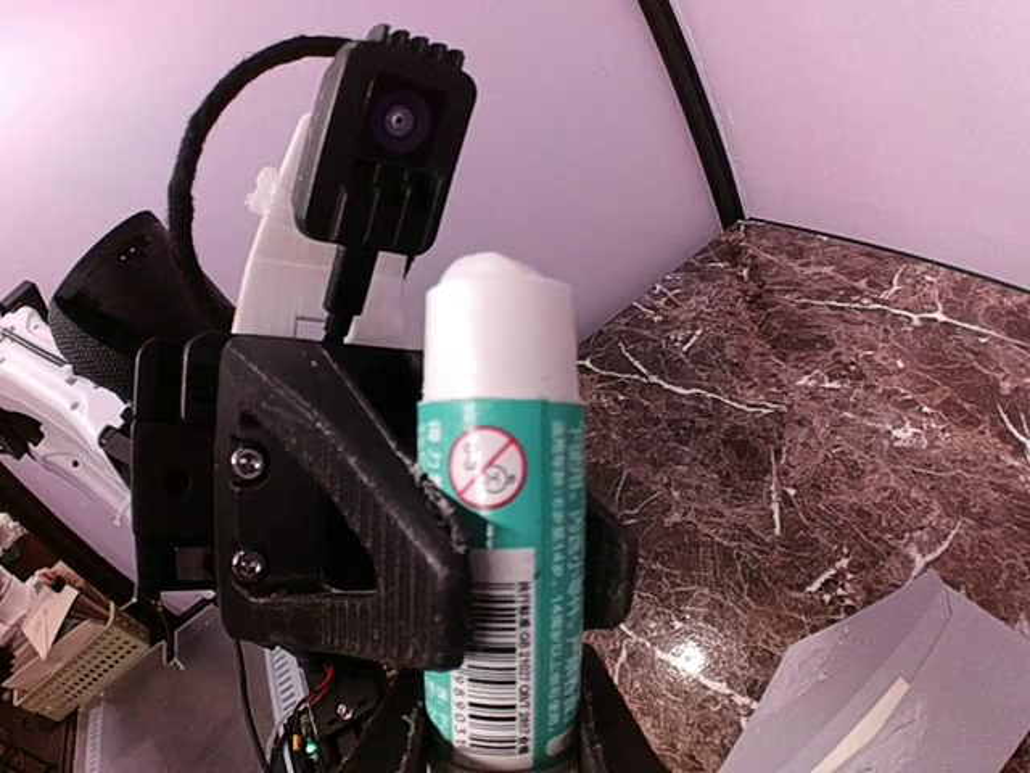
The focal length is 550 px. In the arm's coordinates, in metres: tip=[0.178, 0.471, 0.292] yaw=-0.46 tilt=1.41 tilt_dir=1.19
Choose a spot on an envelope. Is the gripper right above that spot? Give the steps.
Envelope: at (913, 685)
Going straight down, the gripper lands at: (502, 667)
Gap right in the image ≈ 0.149 m
Gap up in the image ≈ 0.042 m (measured in the arm's xy plane; from this camera angle, the point appears below the landing spot)
Image right, in the arm's axes = (cos(yaw), sin(yaw)) = (cos(-0.46), sin(-0.46)) = (0.896, -0.444)
Image up, in the arm's axes = (-sin(yaw), cos(yaw)) = (0.444, 0.896)
Move = gap right × image right + gap up × image up = 0.149 × (0.896, -0.444) + 0.042 × (0.444, 0.896) = (0.152, -0.029) m
New position = tip + move = (0.178, 0.471) + (0.152, -0.029) = (0.330, 0.442) m
Distance to move = √(0.152² + (-0.029)²) = 0.155 m
Lined up (within 0.02 m)? 0.155 ≥ 0.02, so no
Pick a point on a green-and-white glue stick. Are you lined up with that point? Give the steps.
Green-and-white glue stick: at (502, 438)
Going straight down, the gripper lands at: (502, 667)
Gap right in the image ≈ 0.023 m
Gap up in the image ≈ 0.006 m
Image right, in the arm's axes = (cos(yaw), sin(yaw)) = (cos(-0.46), sin(-0.46)) = (0.896, -0.444)
Image up, in the arm's axes = (-sin(yaw), cos(yaw)) = (0.444, 0.896)
Move = gap right × image right + gap up × image up = 0.023 × (0.896, -0.444) + 0.006 × (0.444, 0.896) = (0.023, -0.005) m
New position = tip + move = (0.178, 0.471) + (0.023, -0.005) = (0.201, 0.466) m
Distance to move = √(0.023² + (-0.005)²) = 0.024 m
Lined up (within 0.02 m)? 0.024 ≥ 0.02, so no
